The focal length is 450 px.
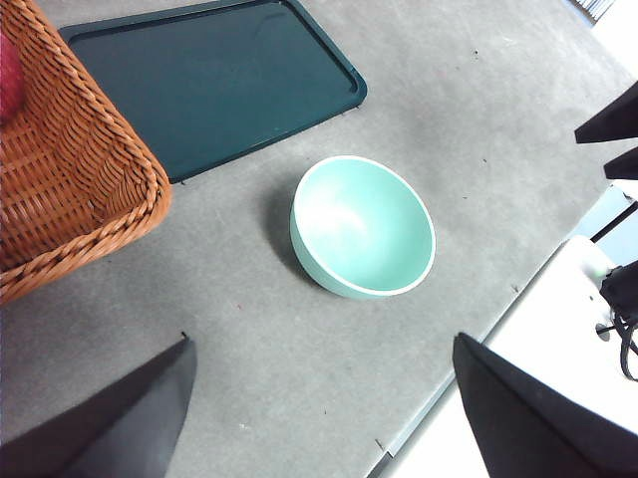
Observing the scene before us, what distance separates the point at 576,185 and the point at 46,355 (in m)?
0.594

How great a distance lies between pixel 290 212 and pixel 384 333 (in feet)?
0.422

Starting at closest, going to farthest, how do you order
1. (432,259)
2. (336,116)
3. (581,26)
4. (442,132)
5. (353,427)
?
1. (353,427)
2. (432,259)
3. (336,116)
4. (442,132)
5. (581,26)

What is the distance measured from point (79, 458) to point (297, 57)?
0.463m

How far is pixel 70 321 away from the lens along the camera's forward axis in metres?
0.285

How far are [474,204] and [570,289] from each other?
0.138 meters

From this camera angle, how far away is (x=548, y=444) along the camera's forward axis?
0.256 feet

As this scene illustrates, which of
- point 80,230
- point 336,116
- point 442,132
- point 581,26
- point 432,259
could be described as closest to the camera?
point 80,230

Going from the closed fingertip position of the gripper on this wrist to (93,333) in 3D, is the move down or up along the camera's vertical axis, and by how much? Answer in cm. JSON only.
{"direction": "down", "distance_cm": 2.9}

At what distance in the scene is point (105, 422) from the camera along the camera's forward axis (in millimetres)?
81

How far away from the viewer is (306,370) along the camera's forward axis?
33.1cm

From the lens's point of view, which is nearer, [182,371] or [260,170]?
[182,371]

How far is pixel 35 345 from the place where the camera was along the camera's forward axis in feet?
0.892

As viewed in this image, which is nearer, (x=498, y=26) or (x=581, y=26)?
(x=498, y=26)

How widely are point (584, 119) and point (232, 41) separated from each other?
522mm

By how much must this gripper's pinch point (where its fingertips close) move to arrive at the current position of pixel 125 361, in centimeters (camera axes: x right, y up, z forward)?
(-12.8, -4.8, 16.4)

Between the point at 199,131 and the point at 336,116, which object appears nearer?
the point at 199,131

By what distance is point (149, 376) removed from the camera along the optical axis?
0.323 ft

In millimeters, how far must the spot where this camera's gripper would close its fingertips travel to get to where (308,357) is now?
221

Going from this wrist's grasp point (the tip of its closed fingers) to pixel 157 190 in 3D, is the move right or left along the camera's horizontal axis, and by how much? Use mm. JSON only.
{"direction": "left", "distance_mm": 106}

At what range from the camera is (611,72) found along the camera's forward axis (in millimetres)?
786

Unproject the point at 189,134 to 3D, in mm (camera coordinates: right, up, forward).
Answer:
(-114, 87, 378)

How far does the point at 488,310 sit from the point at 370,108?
0.243 m

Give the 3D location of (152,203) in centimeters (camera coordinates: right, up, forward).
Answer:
(-10.6, 2.2, 27.5)

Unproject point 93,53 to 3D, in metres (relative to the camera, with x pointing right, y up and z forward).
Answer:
(-0.193, 0.155, 0.376)

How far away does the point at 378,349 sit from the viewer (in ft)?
1.192

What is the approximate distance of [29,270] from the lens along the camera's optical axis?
231 mm
